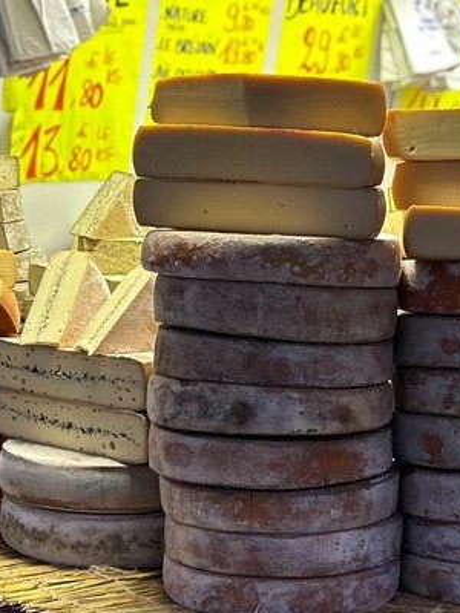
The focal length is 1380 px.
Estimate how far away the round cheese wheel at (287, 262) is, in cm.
199.8
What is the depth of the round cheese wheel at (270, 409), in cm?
201.2
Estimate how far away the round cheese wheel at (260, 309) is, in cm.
201.0
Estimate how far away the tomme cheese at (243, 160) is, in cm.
201.6
